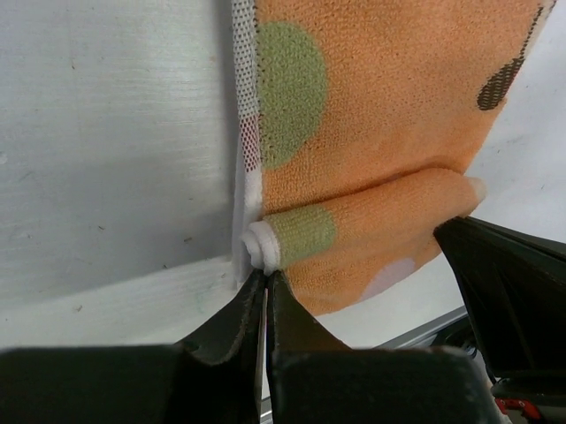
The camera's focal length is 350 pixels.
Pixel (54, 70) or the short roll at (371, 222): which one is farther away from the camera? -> the short roll at (371, 222)
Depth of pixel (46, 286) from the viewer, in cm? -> about 12.3 cm
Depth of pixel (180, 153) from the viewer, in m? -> about 0.118 m
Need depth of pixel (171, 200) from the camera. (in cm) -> about 12.7 cm
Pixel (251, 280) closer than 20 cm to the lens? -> yes
